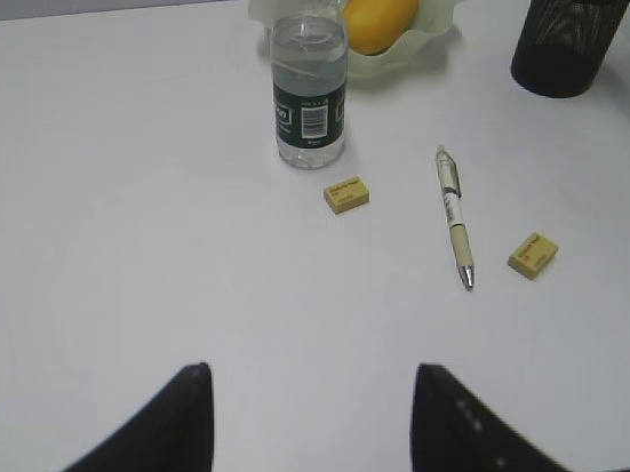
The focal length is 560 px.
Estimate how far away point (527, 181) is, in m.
0.470
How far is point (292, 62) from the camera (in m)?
0.407
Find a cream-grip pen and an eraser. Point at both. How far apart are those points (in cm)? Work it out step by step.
Cream-grip pen: at (444, 162), depth ≈ 47.4 cm
Eraser: at (531, 257), depth ≈ 40.8 cm
Gap across the image ≈ 9.1 cm
Depth gap = 47.4 - 40.8 = 6.6 cm
Straight-line distance = √(gap across the image² + depth gap²) = √(9.1² + 6.6²) = 11.2 cm
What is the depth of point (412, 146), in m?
0.499
